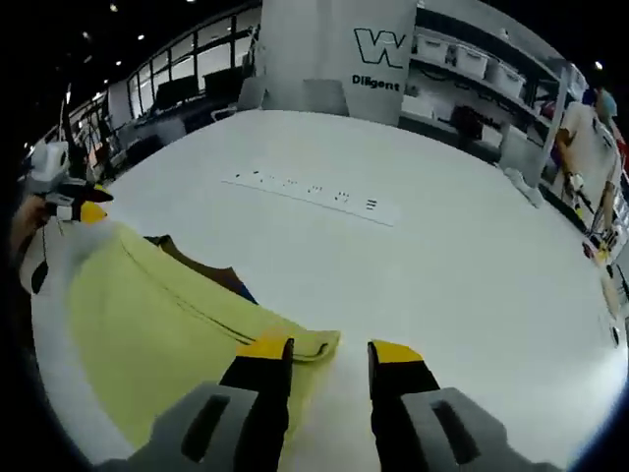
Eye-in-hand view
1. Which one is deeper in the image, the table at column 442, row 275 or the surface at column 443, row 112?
The surface at column 443, row 112.
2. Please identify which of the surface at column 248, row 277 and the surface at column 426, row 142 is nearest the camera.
The surface at column 248, row 277.
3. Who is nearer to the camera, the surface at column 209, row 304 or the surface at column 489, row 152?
The surface at column 209, row 304.
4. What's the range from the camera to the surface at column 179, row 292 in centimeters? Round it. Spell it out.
Sixteen centimetres.
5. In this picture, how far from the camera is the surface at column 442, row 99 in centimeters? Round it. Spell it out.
One hundred fifty-three centimetres.
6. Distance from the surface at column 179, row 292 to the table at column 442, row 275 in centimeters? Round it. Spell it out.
Twenty-eight centimetres.
